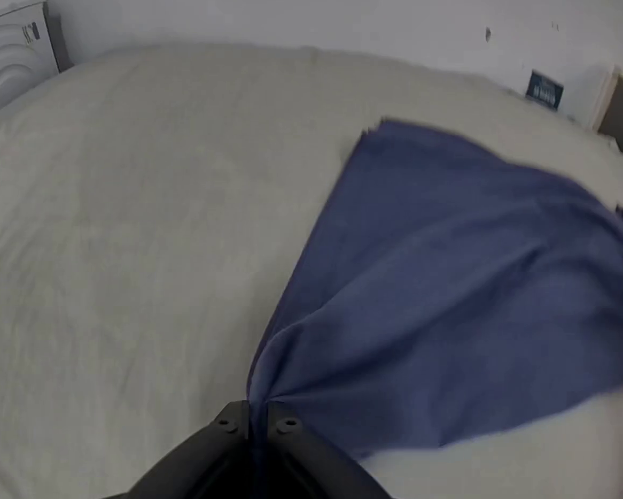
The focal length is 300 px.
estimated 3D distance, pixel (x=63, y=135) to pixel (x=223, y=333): 41.3 centimetres
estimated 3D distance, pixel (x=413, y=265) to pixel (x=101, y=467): 24.1 centimetres
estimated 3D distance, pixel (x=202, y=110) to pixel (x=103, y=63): 67.7 centimetres
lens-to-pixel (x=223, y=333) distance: 16.9 centimetres
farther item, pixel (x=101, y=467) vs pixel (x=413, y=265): pixel (x=413, y=265)
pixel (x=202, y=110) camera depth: 37.1 centimetres
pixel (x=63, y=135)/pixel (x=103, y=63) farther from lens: pixel (x=103, y=63)
